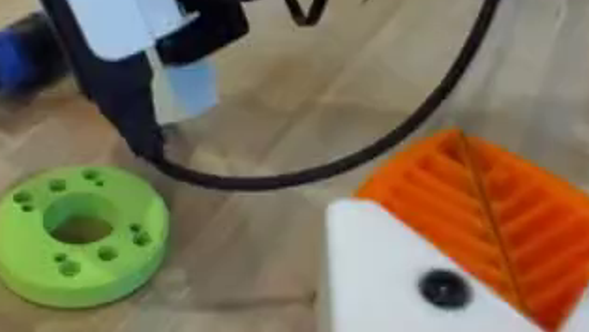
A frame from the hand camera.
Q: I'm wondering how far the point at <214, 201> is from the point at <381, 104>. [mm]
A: ~173 millimetres.
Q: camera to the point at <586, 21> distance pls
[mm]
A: ~700 millimetres.
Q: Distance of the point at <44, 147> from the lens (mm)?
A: ~426 millimetres.
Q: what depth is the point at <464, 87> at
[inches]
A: ~22.0 inches.
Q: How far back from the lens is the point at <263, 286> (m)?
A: ~0.368 metres.
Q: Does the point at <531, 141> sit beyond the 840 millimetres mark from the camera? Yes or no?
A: No.
